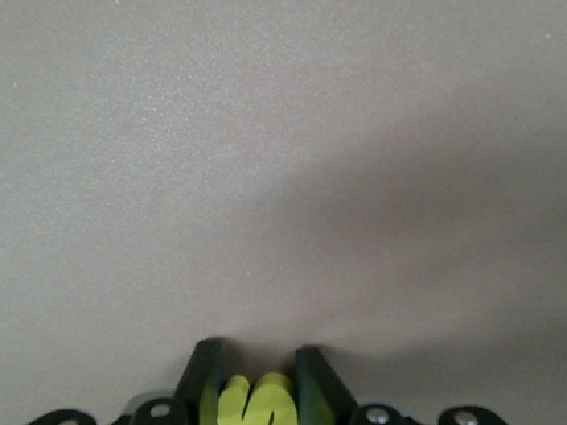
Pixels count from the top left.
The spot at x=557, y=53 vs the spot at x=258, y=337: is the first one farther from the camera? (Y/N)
N.

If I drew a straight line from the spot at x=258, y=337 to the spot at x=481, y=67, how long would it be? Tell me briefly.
Approximately 4.0 in.

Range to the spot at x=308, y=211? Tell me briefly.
It's roughly 6.0 in from the lens.

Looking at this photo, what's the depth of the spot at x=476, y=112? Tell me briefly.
That's 5.5 in.

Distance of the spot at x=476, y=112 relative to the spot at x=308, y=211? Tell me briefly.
2.2 in or so.

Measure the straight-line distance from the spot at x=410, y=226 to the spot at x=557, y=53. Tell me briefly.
My estimate is 2.4 in.

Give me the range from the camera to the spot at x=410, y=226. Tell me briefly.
5.8 in or so.

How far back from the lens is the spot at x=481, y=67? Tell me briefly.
Close to 5.4 in.

